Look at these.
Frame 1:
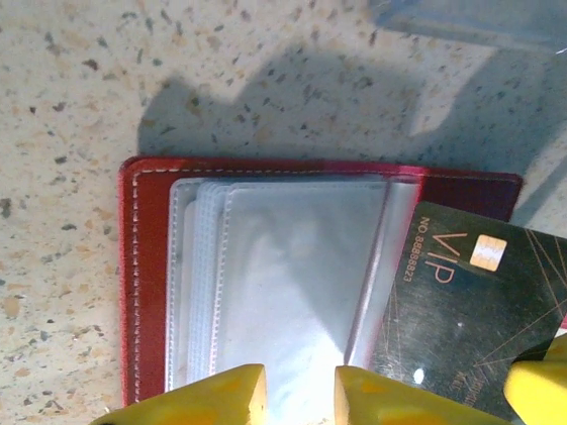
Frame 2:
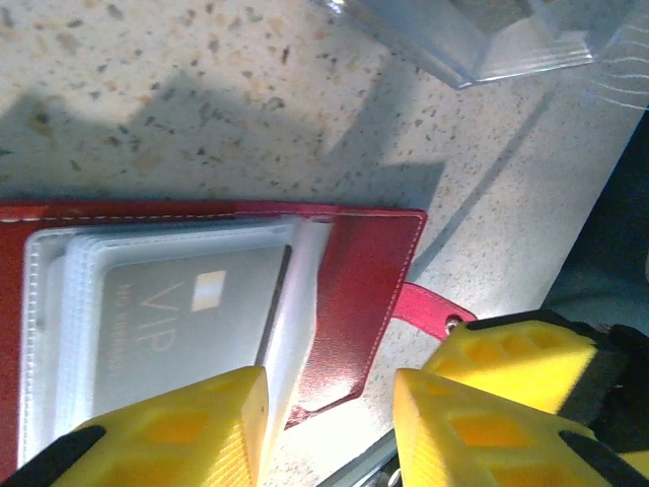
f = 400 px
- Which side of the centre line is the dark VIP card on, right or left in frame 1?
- right
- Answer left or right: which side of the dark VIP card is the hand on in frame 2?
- right
